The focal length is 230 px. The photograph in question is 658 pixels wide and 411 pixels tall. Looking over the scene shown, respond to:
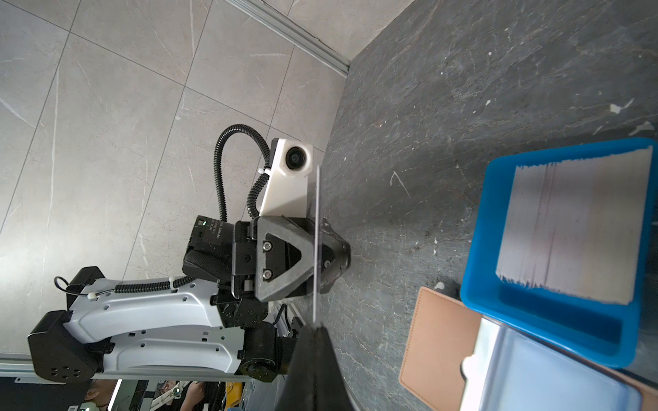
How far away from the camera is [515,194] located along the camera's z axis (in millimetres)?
186

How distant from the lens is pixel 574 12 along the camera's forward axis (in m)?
0.231

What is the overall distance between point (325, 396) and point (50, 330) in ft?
1.267

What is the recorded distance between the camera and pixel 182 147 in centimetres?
63.0

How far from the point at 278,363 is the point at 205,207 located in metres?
0.426

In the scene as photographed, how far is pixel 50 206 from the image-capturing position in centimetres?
54.0

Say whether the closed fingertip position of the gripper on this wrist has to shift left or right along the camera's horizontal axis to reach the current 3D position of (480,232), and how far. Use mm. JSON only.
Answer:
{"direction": "right", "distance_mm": 151}

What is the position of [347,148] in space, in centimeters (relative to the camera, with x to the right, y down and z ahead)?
(7.9, -14.1, 60.5)

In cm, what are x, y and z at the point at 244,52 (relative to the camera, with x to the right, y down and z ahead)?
(-21.3, -42.2, 67.6)

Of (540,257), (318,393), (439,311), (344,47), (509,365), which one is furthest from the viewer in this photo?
(344,47)

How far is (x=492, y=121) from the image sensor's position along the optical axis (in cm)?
27.4

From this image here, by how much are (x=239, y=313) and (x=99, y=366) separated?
8.63 inches

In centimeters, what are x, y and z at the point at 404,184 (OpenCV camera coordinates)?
(14.3, -3.3, 37.6)

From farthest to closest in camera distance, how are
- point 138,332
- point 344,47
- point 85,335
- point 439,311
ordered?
point 344,47 → point 138,332 → point 85,335 → point 439,311

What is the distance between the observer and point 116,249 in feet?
1.929

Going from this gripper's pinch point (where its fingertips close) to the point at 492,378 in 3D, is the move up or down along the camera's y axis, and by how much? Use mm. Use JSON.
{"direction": "down", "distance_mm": 91}

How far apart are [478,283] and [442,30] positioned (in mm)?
403

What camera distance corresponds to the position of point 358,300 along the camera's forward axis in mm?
396

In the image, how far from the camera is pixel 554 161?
178 millimetres

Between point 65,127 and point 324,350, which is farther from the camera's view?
point 65,127

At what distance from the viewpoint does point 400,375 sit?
26.2cm

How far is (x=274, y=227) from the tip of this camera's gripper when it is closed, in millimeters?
99

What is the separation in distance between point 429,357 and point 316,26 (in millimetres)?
803

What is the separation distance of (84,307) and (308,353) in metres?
0.357

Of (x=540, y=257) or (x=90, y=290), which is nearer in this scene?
(x=540, y=257)

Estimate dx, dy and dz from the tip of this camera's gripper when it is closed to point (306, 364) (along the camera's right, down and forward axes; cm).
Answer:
(-0.4, -0.5, -2.4)

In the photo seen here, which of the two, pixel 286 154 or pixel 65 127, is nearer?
pixel 286 154
